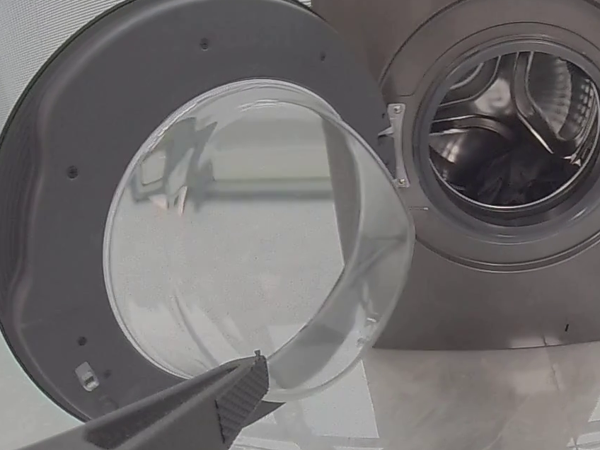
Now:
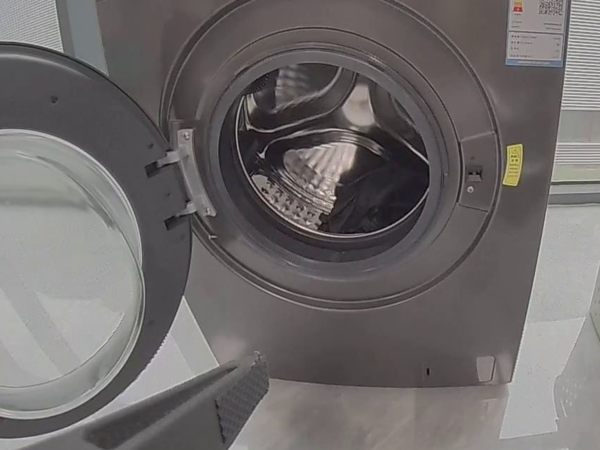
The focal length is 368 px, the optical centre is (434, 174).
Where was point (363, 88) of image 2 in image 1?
[503, 79]
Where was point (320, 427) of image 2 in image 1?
[472, 389]
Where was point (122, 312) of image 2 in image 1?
[334, 279]
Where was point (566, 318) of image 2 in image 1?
out of view
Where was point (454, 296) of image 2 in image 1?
out of view
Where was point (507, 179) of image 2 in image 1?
out of view
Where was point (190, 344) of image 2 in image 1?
hidden
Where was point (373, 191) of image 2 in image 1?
[522, 168]
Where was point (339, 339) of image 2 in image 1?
[499, 301]
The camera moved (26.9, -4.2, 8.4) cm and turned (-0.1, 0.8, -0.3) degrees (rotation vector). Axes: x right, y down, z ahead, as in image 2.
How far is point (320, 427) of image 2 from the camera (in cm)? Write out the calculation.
In image 1: (472, 389)
Lens distortion: too large to triangulate
Estimated depth ~ 56.9 cm
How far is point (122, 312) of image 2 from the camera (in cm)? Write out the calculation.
In image 1: (334, 279)
Lens distortion: too large to triangulate
Estimated depth ~ 35.8 cm
